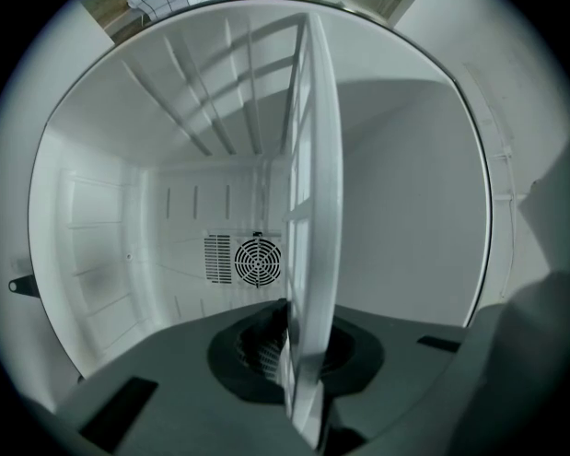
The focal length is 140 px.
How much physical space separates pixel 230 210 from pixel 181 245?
11.9 centimetres

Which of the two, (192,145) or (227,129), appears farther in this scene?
(192,145)

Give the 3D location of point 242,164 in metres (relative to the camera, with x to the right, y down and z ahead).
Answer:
(-0.073, -0.109, 0.222)

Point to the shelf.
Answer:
(311, 223)

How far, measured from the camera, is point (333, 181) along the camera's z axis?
0.150 ft

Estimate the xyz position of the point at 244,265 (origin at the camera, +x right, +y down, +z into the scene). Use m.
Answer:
(-0.069, 0.064, 0.227)

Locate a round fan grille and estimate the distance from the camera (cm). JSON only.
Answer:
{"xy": [258, 261], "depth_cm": 22.5}

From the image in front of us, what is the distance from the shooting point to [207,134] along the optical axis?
0.485 ft

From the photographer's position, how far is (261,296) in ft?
0.780

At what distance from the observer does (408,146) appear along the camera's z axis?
0.089 m

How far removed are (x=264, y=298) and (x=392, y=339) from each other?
229 mm

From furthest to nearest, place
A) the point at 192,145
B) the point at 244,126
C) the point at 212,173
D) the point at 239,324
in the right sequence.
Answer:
the point at 212,173 > the point at 192,145 > the point at 244,126 > the point at 239,324

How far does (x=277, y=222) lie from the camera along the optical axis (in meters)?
0.232

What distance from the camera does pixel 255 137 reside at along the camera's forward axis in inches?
6.59

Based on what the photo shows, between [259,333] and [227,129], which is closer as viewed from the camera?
[259,333]

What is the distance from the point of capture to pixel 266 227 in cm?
23.2

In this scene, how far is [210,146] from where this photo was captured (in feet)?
0.585

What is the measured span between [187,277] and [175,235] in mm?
84

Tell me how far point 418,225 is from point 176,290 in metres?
0.388
